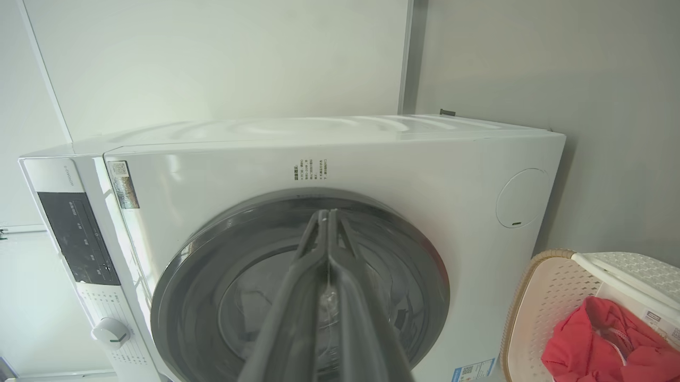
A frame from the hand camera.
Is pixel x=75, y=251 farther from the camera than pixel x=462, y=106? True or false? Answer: False
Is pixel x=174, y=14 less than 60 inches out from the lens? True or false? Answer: True
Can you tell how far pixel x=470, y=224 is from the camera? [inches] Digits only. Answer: 18.4
